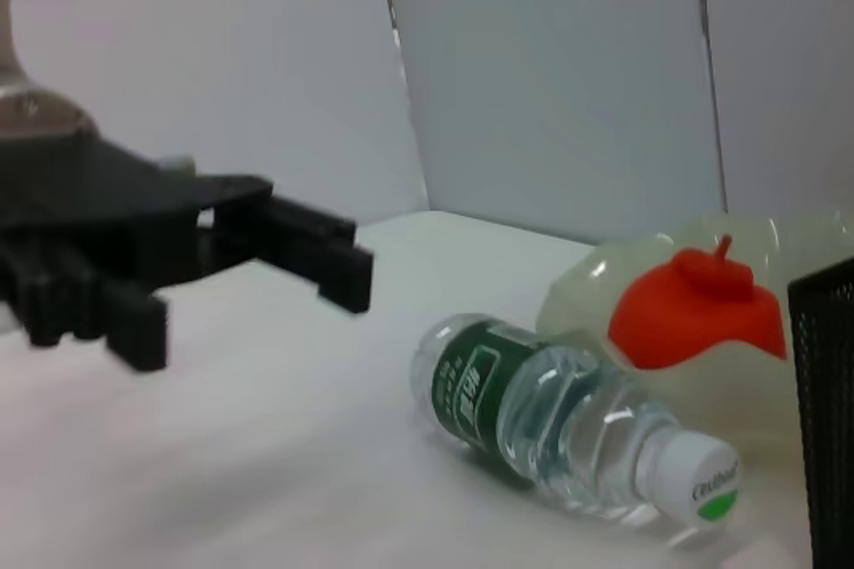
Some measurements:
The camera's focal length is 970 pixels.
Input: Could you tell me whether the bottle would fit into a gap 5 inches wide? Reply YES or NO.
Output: YES.
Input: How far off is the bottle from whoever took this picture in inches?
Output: 15.2 inches.
